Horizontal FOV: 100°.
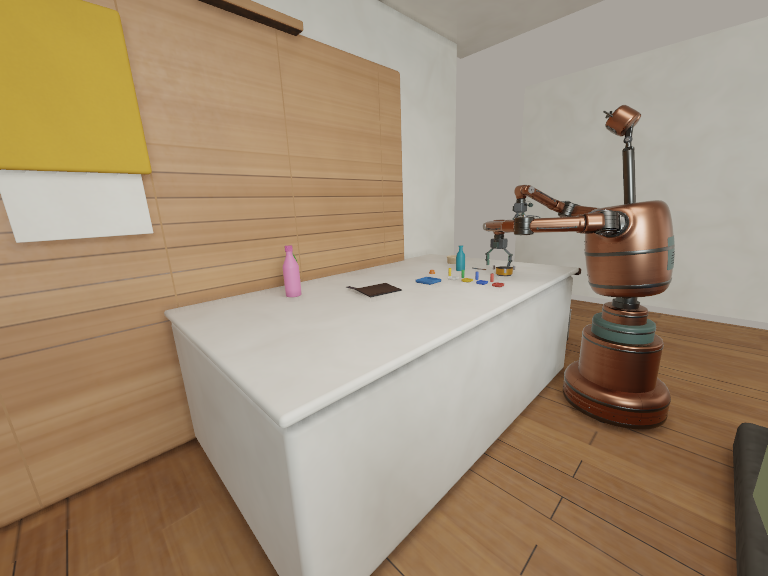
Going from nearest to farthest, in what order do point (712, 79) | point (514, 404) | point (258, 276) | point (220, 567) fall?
point (220, 567) < point (514, 404) < point (258, 276) < point (712, 79)

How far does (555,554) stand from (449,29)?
3530mm

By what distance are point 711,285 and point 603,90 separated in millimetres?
2426

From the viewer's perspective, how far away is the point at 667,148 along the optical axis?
132.37 inches

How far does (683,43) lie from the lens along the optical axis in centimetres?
313.4

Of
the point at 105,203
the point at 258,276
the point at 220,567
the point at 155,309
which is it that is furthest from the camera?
the point at 258,276

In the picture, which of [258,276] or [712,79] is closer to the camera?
[258,276]

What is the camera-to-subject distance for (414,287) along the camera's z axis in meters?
1.86

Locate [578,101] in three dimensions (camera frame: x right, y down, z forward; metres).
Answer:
(2.333, -2.237, 3.830)

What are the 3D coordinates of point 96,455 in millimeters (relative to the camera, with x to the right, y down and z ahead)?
(-1353, 788, 1503)

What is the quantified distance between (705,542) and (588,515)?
373mm

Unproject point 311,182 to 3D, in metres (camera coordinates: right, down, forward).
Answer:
(-0.470, -0.684, 2.069)

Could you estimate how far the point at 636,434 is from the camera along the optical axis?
171.5 centimetres

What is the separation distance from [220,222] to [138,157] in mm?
441

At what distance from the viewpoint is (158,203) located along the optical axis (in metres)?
1.52

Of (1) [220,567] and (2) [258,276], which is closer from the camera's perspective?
(1) [220,567]

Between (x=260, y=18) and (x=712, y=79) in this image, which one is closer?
(x=260, y=18)

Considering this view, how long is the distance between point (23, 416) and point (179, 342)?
60.3 cm

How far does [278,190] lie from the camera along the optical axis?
1.92 meters

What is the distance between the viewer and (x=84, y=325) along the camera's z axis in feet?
4.61

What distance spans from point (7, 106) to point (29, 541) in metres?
1.66

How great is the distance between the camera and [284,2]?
1855 millimetres

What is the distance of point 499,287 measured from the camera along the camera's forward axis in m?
1.78
